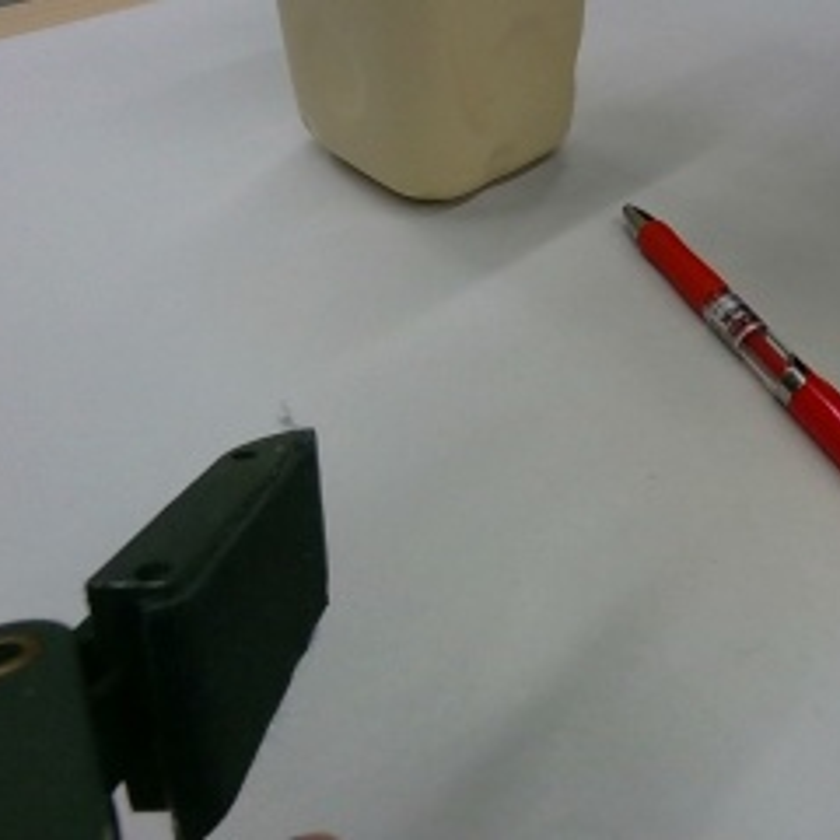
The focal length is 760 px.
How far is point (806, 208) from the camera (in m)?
0.286
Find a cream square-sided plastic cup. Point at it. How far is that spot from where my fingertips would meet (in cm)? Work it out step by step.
Where the fingertips would meet: at (600, 470), depth ~ 11.4 cm
Cream square-sided plastic cup: at (435, 78), depth ~ 22.7 cm
Forward = object depth - fingertip depth = 22.7 - 11.4 = 11.3 cm
Right of the fingertips ~ -4.0 cm
Down from the fingertips ~ -11.0 cm
Distance = sqrt(forward**2 + right**2 + down**2) = sqrt(11.3**2 + (-4.0)**2 + (-11.0)**2) = 16.3 cm
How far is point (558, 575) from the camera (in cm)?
17.7
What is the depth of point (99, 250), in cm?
24.8
